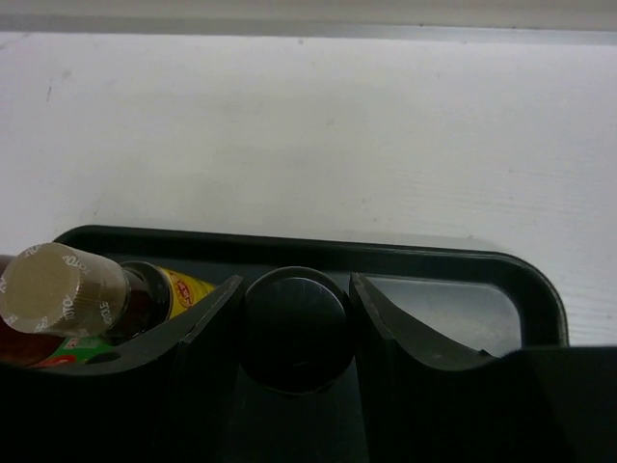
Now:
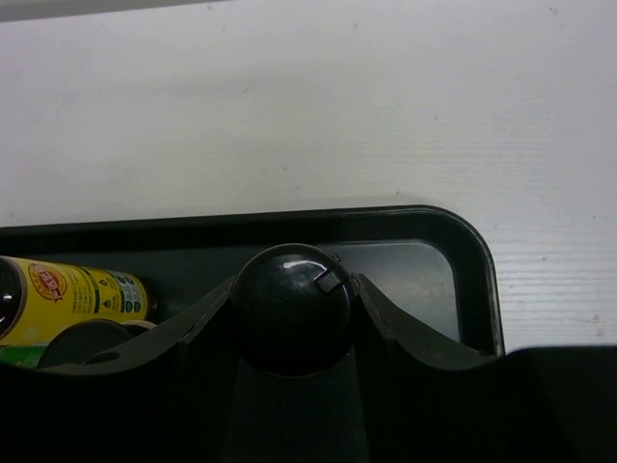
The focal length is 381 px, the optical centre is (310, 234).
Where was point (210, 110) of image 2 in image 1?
[295, 137]
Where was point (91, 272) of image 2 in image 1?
[190, 281]
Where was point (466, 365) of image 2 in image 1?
on the gripper
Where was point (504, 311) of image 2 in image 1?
hidden
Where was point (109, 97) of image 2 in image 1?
[198, 114]
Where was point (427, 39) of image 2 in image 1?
[506, 95]
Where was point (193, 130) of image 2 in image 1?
[277, 154]
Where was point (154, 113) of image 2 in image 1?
[241, 133]
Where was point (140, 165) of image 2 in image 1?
[223, 181]
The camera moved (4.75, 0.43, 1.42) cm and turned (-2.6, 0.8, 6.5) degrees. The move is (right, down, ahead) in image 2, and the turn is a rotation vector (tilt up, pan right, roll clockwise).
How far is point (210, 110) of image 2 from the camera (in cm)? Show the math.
Same point in image 1: (295, 137)
Lens distortion: small
With the camera's turn undone = (295, 137) rotated by (2.6, -0.8, -6.5) degrees = (277, 121)
Parallax in x = 277 - 210 = 67 px
Pixels from centre = 277 - 310 = -33 px
Depth = (focal length * move right - pixels from centre * move ahead) / parallax = (381 * 4.75 - (-33) * 1.42) / 67 = (1809.75 - (-46.86)) / 67 = 1856.61 / 67 = 27.7 cm
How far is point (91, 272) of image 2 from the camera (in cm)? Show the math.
Same point in image 1: (190, 281)
Lens distortion: small
With the camera's turn undone = (190, 281) rotated by (2.6, -0.8, -6.5) degrees = (190, 277)
Parallax in x = 190 - 91 = 99 px
Pixels from centre = 190 - 310 = -120 px
Depth = (focal length * move right - pixels from centre * move ahead) / parallax = (381 * 4.75 - (-120) * 1.42) / 99 = (1809.75 - (-170.4)) / 99 = 1980.15 / 99 = 20.0 cm
